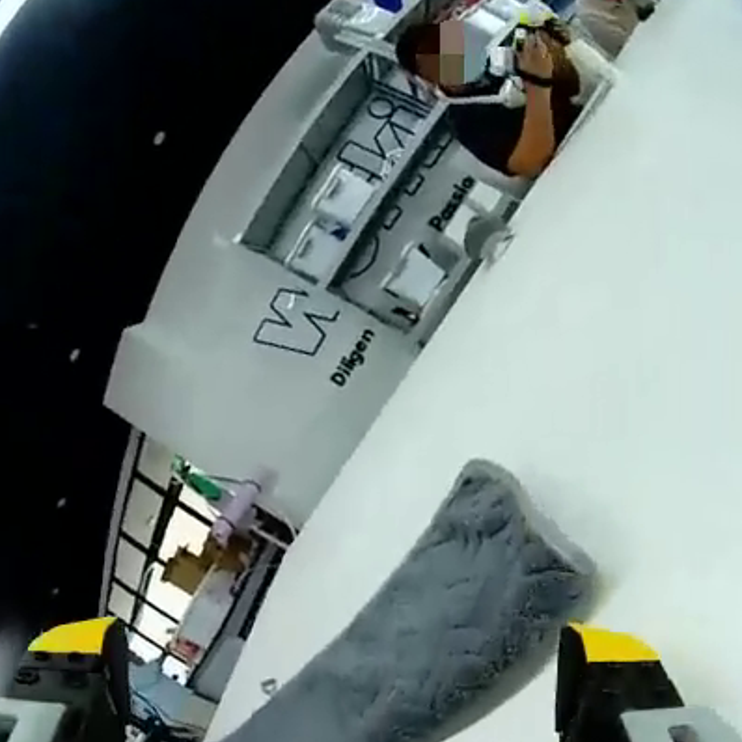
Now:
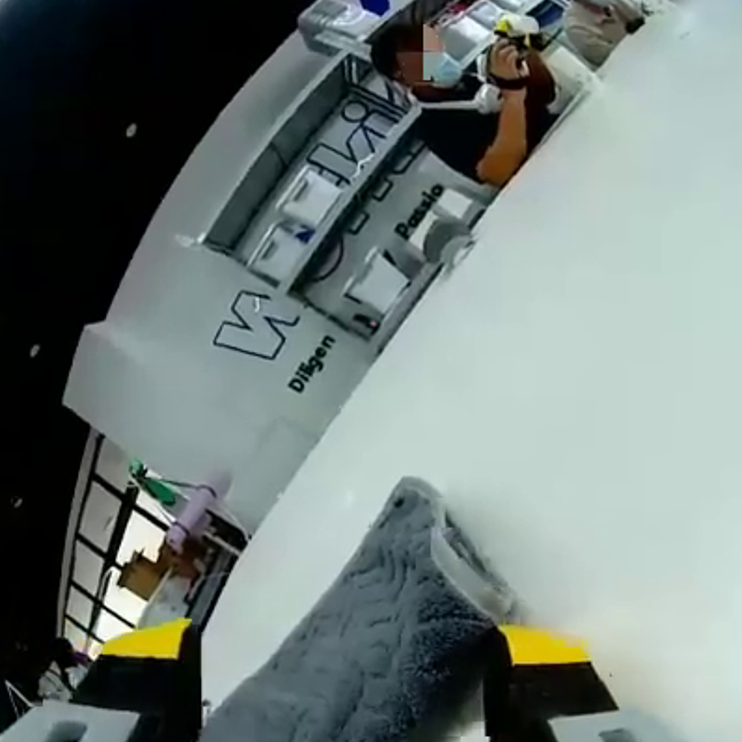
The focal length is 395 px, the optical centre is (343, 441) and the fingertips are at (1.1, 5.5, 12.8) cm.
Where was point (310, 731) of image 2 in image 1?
[397, 685]
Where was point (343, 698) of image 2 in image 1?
[430, 652]
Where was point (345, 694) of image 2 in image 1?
[432, 649]
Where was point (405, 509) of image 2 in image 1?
[474, 487]
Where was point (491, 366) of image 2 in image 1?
[542, 356]
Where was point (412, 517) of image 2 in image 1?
[481, 494]
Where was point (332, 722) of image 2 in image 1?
[420, 674]
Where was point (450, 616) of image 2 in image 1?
[549, 569]
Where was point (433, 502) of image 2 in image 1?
[503, 479]
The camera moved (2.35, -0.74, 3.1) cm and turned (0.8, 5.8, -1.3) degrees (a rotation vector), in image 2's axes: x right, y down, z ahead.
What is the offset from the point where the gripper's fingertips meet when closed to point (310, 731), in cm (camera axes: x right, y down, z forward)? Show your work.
In image 1: (397, 685)
Lens distortion: too large to triangulate
Estimated depth ~ 15.7 cm
Right of the camera ~ -1.7 cm
Down from the camera ~ 14.4 cm
From the fingertips = (right, down, depth) - fingertips = (-1.7, 14.4, 15.7) - (1.1, 5.5, 12.8) = (-2.8, 8.9, 2.9) cm
Between the fingers? no
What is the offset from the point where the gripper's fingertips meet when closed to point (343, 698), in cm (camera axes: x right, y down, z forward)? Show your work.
In image 1: (430, 652)
Lens distortion: too large to triangulate
Estimated depth ~ 15.6 cm
Right of the camera ~ 0.0 cm
Down from the camera ~ 12.0 cm
From the fingertips = (right, down, depth) - fingertips = (0.0, 12.0, 15.6) - (1.1, 5.5, 12.8) = (-1.1, 6.5, 2.8) cm
Between the fingers? no
